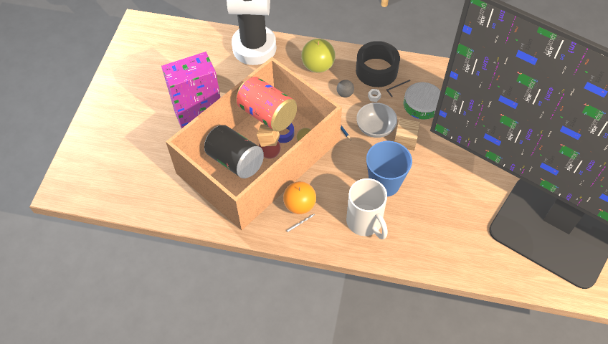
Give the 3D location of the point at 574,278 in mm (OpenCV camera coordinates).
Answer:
(517, 203, 1250)

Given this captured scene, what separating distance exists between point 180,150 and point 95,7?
1.706 m

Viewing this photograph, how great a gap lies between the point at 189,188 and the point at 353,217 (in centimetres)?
35.6

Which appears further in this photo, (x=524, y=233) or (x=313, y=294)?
(x=313, y=294)

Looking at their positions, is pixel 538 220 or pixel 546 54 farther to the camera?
pixel 538 220

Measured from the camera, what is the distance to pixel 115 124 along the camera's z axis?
4.799 ft

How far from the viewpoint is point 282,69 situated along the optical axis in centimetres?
139.4

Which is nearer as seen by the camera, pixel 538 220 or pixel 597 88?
pixel 597 88

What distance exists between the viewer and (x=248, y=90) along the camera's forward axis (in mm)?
1322

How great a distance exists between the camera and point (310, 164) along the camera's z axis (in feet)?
4.561

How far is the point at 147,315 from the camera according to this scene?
2.028m

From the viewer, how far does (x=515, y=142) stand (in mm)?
1180

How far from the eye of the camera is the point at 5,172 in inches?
90.85

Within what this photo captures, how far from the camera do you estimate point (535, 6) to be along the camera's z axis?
2.714 m

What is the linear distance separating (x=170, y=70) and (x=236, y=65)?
0.247 metres

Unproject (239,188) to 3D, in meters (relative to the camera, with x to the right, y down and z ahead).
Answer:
(-0.136, 0.034, 1.370)

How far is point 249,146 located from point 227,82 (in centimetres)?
26.9
